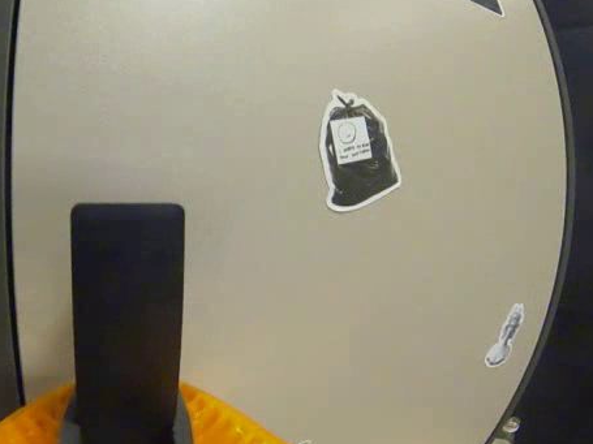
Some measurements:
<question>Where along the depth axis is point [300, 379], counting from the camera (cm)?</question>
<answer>18.0 cm</answer>
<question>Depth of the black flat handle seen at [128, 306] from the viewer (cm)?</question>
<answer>9.9 cm</answer>
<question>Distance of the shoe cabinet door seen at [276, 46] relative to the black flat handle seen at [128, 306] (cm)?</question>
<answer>12.3 cm</answer>
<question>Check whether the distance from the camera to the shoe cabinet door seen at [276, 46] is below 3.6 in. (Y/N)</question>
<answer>N</answer>
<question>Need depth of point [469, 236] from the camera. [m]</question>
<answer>0.220 m</answer>
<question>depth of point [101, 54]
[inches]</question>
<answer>4.9 in</answer>
